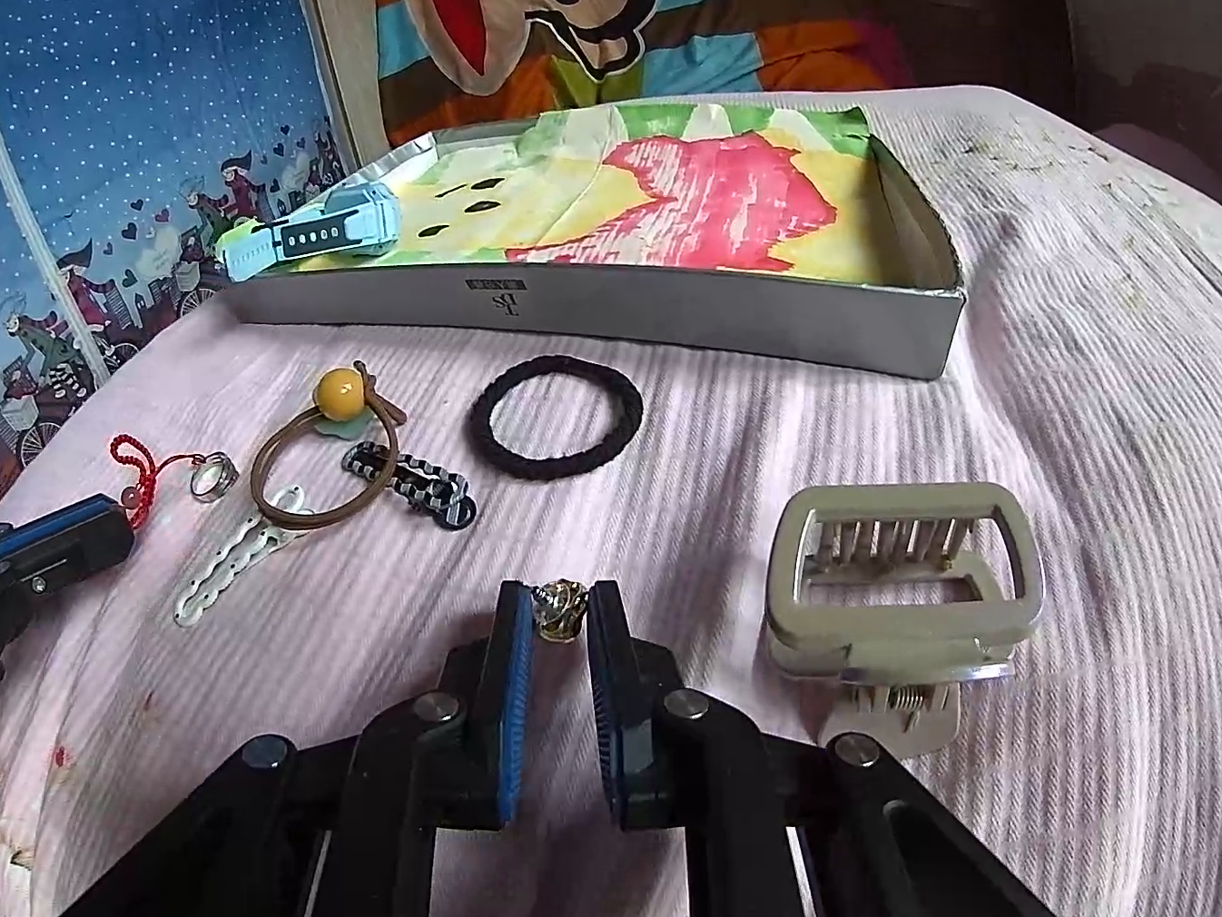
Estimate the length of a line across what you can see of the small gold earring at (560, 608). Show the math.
Real size: about 1.5 cm
Opposite edges: (560, 579), (560, 643)
Apparent size = 643 - 579 = 64 px
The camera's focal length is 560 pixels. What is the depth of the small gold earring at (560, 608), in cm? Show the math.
Distance from the camera = focal length * real size / apparent size = 560 * 1.5 / 64 = 13.1 cm
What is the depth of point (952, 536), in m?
0.103
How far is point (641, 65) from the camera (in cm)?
104.8
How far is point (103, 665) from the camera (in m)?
0.123
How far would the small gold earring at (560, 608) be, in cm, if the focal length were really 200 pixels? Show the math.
Distance from the camera = focal length * real size / apparent size = 200 * 1.5 / 64 = 4.7 cm
